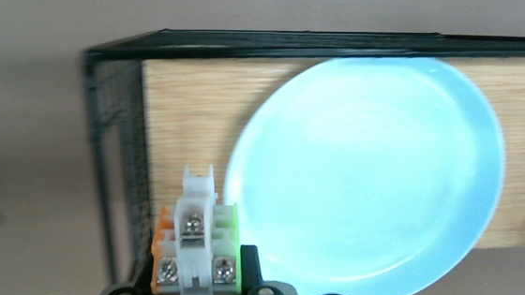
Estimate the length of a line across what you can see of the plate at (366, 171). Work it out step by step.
True size ≈ 18.9 cm
Opposite edges: (225, 183), (502, 183)
Size in the image = 502 − 225 = 277 px
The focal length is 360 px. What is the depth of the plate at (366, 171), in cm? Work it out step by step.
Depth = focal length × true size / size in the image = 360 × 18.9 / 277 = 24.6 cm
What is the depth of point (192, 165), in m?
0.24
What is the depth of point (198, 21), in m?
0.37
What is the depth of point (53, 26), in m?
0.36
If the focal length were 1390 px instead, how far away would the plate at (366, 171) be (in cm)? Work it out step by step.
Depth = focal length × true size / size in the image = 1390 × 18.9 / 277 = 94.8 cm
